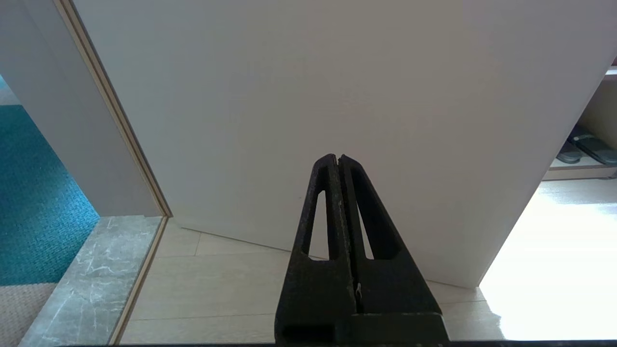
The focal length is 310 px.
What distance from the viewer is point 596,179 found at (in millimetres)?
1172

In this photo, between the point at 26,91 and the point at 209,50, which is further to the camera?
the point at 26,91

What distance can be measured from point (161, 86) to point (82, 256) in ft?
2.108

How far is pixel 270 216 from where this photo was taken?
899 millimetres

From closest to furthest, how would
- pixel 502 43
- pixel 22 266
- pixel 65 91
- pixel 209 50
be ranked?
pixel 502 43 → pixel 209 50 → pixel 65 91 → pixel 22 266

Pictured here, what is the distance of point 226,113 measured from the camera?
704 mm

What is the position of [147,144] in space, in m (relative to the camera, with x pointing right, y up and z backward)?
(-0.437, 0.093, -0.842)

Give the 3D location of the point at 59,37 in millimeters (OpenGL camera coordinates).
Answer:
(-553, 313, -688)

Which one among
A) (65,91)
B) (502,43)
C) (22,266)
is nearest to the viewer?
(502,43)

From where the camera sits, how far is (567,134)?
0.536m

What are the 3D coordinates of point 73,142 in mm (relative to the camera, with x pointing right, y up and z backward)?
(-671, 104, -885)

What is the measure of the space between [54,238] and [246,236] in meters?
0.658

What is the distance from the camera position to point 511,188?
0.630 m

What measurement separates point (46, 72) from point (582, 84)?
1.092m

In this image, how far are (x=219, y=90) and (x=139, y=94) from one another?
8.57 inches

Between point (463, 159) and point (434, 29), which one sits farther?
point (463, 159)

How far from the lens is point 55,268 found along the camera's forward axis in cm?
95.7

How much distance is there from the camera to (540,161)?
1.898 feet

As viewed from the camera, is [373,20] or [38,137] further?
[38,137]

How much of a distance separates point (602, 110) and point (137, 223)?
5.854ft

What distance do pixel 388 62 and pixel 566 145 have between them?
109.7cm

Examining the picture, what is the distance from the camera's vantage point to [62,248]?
3.323 feet

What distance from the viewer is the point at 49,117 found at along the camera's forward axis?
0.835 m
